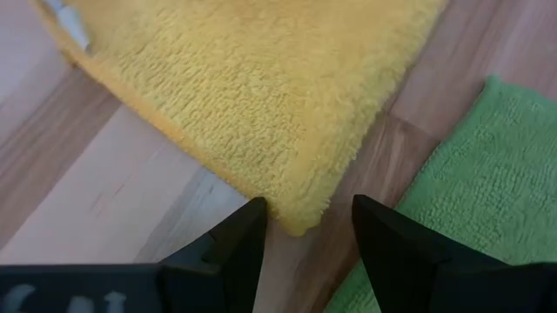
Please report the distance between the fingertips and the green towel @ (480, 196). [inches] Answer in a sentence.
The Euclidean distance from the gripper fingertips to the green towel @ (480, 196) is 2.7 inches.
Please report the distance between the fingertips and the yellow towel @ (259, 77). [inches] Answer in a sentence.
The Euclidean distance from the gripper fingertips to the yellow towel @ (259, 77) is 2.2 inches.
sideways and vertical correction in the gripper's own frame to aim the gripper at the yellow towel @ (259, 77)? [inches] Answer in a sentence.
The in-plane displacement from the gripper axis to the yellow towel @ (259, 77) amounts to 0.7 inches to the left and 1.9 inches up.
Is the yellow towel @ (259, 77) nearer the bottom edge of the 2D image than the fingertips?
No.
